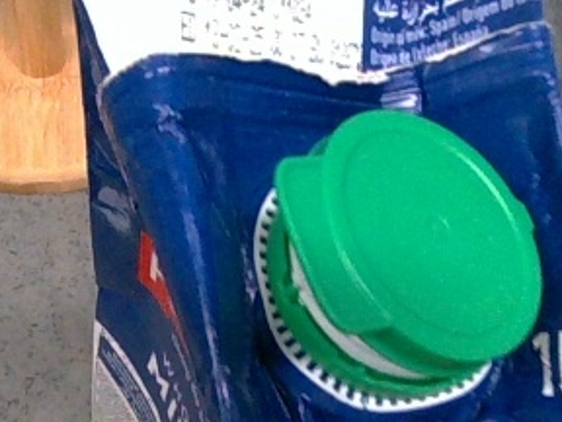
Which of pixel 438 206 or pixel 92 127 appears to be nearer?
pixel 438 206

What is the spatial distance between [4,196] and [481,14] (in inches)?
10.15

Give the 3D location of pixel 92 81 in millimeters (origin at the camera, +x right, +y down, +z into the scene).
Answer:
(-23, -16, 98)

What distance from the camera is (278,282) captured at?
3.22 inches

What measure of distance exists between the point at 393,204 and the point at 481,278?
12 mm

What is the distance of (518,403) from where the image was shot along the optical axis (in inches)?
3.60

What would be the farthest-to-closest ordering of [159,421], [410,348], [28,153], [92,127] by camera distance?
[28,153], [159,421], [92,127], [410,348]

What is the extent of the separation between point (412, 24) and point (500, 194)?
0.082 ft

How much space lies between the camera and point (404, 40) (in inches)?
3.89

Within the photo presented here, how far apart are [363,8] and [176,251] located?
40 mm

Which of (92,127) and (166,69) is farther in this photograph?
(92,127)

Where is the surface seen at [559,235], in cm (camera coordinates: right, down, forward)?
(3.2, 0.3, 9.2)

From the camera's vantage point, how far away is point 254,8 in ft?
0.31

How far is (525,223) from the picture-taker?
0.09m

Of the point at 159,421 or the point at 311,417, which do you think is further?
the point at 159,421

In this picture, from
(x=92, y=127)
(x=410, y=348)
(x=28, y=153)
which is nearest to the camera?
(x=410, y=348)

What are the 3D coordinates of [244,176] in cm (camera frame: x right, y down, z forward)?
(-0.4, -0.4, 8.5)

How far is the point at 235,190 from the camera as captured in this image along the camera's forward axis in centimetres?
8.4

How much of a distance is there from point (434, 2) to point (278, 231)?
0.130 ft

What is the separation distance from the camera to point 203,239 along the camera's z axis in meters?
0.08

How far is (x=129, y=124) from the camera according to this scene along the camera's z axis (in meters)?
0.09

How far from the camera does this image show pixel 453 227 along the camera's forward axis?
3.30 inches
